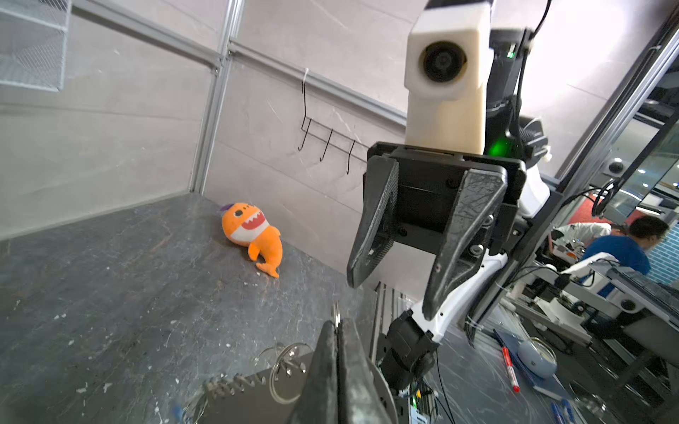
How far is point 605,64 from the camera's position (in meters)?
0.548

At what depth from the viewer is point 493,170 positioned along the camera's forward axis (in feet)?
0.437

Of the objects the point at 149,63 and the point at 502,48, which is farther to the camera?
the point at 149,63

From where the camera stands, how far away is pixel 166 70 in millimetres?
612

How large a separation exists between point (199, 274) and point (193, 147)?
17.54 inches

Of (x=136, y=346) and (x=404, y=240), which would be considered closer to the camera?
(x=404, y=240)

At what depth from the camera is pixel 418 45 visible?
0.111 meters

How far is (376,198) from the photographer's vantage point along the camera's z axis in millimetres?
139

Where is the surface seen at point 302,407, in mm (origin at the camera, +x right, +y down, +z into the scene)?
(-9, 47, 58)

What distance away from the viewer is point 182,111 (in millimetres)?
701

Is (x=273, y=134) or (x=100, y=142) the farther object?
(x=273, y=134)

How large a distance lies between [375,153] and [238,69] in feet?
2.504

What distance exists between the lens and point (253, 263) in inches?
24.84

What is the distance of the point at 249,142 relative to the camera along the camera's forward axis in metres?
0.808

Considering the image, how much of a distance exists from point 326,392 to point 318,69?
0.761 metres

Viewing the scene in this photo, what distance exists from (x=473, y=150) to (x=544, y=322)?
1.273 m

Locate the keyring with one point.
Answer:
[271, 382]

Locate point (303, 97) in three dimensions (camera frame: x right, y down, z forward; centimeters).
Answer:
(-10.9, -29.6, 72.8)
